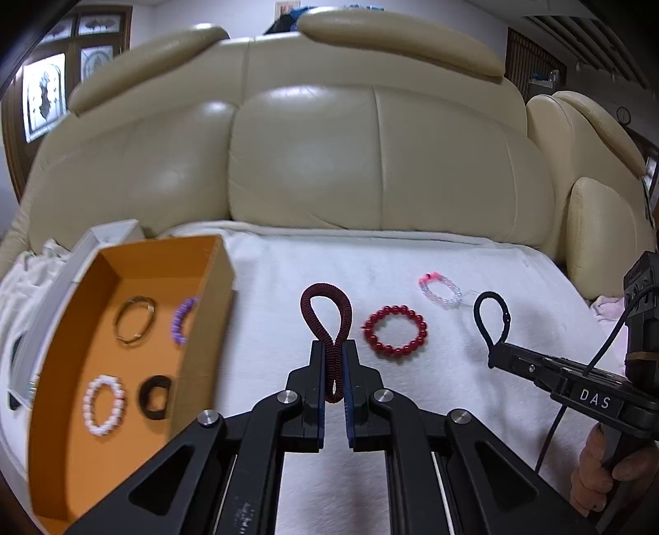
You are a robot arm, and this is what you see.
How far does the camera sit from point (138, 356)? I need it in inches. around 7.8 inches
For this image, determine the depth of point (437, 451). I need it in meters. around 0.064 meters
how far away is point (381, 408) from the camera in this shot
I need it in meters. around 0.074 meters
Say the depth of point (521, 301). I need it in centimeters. around 28.0 centimeters
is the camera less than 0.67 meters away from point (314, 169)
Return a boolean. true
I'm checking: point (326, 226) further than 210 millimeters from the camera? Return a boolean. true
